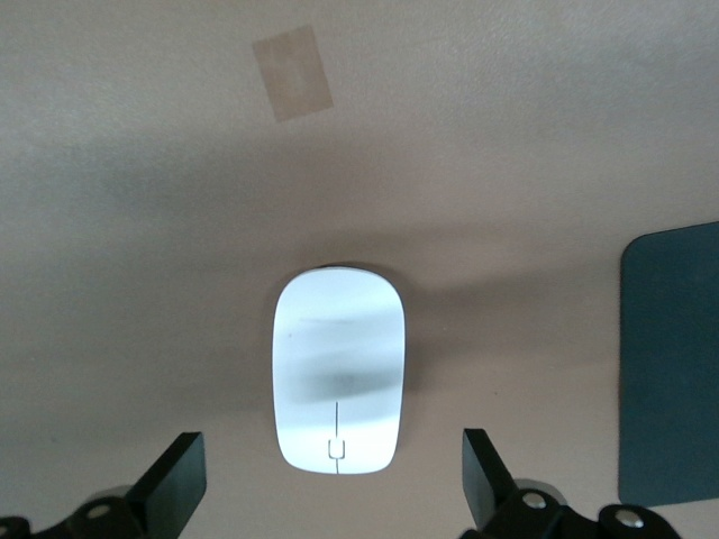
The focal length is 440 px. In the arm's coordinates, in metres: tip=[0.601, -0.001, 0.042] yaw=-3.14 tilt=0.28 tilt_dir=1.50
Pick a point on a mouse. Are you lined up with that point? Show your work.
Mouse: pixel (338, 331)
Spot straight below the gripper: (341, 384)
Offset right in the picture ≈ -0.001 m
Offset up in the picture ≈ 0.026 m
Picture right, in the arm's axes = (cos(yaw), sin(yaw)) = (cos(-3.14), sin(-3.14)) = (-1.000, -0.002)
Picture up, in the arm's axes = (-sin(yaw), cos(yaw)) = (0.002, -1.000)
Move = offset right × picture right + offset up × picture up = -0.001 × (-1.000, -0.002) + 0.026 × (0.002, -1.000) = (0.001, -0.026) m
Goal = tip + move = (0.601, -0.001) + (0.001, -0.026) = (0.602, -0.027) m
Length of the move = √(0.001² + (-0.026)²) = 0.026 m
Lined up (within 0.02 m)? 0.026 ≥ 0.02, so no
